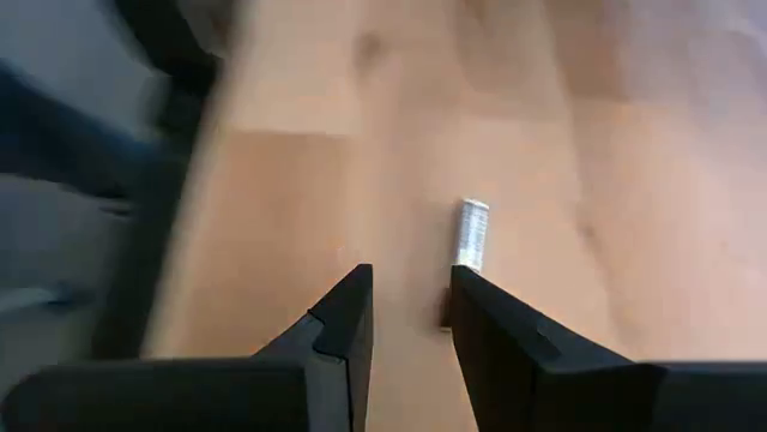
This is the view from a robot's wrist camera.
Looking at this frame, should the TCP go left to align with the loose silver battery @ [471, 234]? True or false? false
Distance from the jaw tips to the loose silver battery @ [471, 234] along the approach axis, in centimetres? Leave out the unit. 2.4
